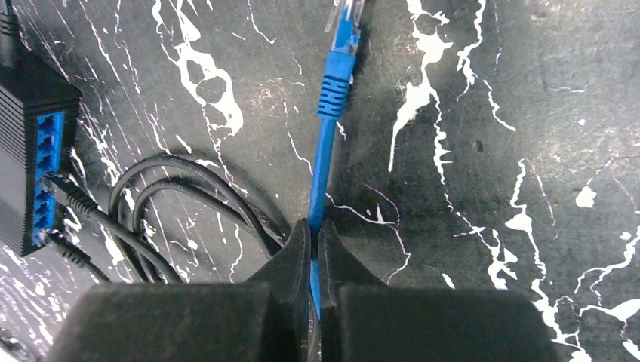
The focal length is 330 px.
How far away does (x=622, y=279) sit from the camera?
0.114 meters

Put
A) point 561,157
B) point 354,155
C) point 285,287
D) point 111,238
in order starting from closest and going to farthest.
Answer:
point 285,287
point 561,157
point 354,155
point 111,238

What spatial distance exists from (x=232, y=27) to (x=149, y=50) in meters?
0.047

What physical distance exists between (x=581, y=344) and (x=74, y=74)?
0.269 m

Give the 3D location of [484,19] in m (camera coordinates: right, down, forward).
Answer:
(0.049, -0.050, 0.098)

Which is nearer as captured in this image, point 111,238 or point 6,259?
point 111,238

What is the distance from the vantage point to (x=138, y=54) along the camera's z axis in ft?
0.497

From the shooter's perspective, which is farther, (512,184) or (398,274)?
(398,274)

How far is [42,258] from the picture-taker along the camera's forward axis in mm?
282

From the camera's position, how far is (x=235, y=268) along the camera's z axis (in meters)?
0.189

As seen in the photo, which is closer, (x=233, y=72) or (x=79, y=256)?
(x=233, y=72)

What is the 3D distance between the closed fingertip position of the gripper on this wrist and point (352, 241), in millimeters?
24

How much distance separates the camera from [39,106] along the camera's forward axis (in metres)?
0.163

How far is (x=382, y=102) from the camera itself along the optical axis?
0.119 m

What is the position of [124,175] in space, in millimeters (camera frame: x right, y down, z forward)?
(-109, -5, 180)

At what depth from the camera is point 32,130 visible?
16.8cm

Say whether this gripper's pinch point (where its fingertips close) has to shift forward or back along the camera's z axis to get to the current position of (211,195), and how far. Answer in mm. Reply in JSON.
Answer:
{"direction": "forward", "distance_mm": 23}

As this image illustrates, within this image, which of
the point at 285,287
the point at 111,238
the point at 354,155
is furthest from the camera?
the point at 111,238

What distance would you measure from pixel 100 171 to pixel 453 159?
0.656 feet

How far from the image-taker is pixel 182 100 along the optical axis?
15.3 cm

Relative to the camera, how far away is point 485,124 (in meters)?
0.110

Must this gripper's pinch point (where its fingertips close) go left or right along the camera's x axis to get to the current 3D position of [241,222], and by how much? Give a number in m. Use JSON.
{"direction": "left", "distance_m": 0.031}

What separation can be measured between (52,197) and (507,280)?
26.8cm

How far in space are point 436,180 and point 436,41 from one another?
0.161 feet

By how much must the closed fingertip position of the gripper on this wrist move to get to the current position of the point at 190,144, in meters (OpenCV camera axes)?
(-0.057, -0.038, 0.013)

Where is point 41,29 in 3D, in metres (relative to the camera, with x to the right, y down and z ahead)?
(-0.145, -0.081, 0.168)
